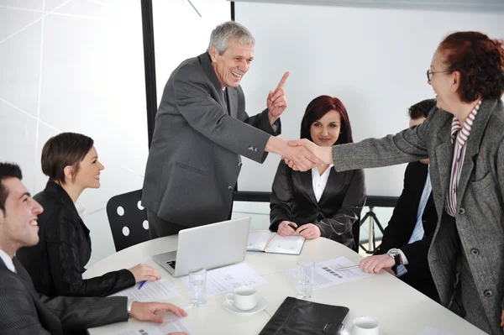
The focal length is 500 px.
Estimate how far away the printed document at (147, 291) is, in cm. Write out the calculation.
Endpoints: (112, 295), (173, 284)
Real span ≈ 21.6 cm
Apparent span = √((173 − 112)² + (295 − 284)²) = 62 px
Depth = focal length × real span / apparent span = 500 × 21.6 / 62 = 174.2 cm
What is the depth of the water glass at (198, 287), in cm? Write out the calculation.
Endpoints: (197, 270), (197, 306)
Real span ≈ 11.8 cm
Apparent span = 306 − 270 = 36 px
Depth = focal length × real span / apparent span = 500 × 11.8 / 36 = 163.9 cm
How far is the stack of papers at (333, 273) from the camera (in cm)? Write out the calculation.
Endpoints: (287, 271), (369, 275)
Real span ≈ 31.1 cm
Apparent span = √((369 − 287)² + (275 − 271)²) = 82 px
Depth = focal length × real span / apparent span = 500 × 31.1 / 82 = 189.6 cm
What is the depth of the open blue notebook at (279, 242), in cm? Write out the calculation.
Endpoints: (247, 239), (303, 245)
Real span ≈ 24.9 cm
Apparent span = √((303 − 247)² + (245 − 239)²) = 56 px
Depth = focal length × real span / apparent span = 500 × 24.9 / 56 = 222.3 cm
